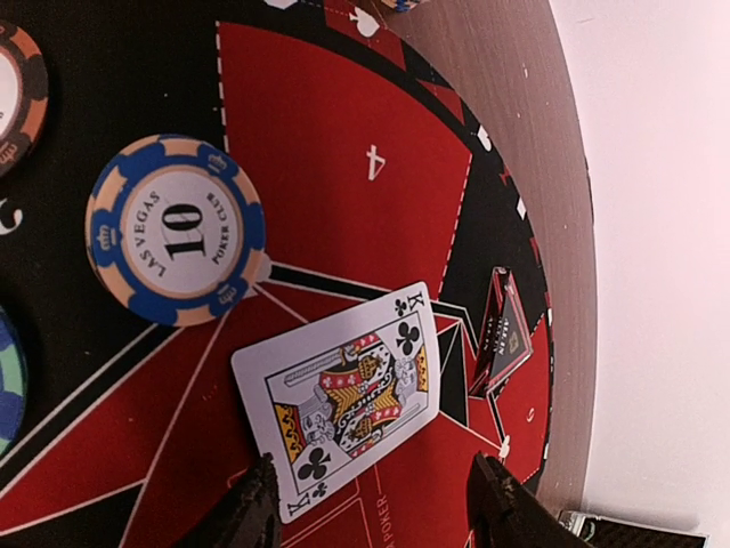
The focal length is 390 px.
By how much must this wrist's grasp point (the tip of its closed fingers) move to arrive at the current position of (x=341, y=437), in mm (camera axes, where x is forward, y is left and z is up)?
(31, 11, -2)

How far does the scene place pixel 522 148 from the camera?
24.4 centimetres

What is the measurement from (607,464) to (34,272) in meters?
0.685

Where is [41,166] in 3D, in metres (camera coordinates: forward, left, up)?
(0.060, 0.070, 0.022)

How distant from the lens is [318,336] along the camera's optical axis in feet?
0.382

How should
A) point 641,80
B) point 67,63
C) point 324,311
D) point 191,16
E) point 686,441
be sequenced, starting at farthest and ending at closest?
point 686,441, point 641,80, point 324,311, point 191,16, point 67,63

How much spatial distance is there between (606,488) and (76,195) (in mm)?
724

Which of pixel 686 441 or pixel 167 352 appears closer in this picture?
pixel 167 352

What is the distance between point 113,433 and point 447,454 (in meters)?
0.150

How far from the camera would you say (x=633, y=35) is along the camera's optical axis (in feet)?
1.079

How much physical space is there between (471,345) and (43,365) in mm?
173

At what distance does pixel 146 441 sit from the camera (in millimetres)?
77

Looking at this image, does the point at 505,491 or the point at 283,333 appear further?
the point at 283,333

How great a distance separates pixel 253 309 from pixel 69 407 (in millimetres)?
55

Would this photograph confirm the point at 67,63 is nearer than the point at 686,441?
Yes

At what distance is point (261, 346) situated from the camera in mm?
102

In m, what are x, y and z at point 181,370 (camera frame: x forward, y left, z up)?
(0.085, 0.046, -0.024)

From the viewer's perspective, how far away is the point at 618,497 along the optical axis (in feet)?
1.552

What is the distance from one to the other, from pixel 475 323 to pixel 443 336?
29mm

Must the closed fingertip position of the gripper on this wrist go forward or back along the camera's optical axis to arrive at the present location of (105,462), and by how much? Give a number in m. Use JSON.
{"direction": "back", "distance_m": 0.023}

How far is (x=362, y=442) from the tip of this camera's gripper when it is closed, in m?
0.039

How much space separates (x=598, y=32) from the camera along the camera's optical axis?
14.01 inches

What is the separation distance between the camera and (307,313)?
11.4cm

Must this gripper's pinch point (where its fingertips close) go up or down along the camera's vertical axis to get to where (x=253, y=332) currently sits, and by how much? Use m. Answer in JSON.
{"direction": "up", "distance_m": 0.038}

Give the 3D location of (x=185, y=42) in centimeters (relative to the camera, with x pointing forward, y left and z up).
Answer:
(8.2, 4.9, 6.0)

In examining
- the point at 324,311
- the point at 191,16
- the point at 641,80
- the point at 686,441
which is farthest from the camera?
the point at 686,441

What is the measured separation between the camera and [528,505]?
64 millimetres
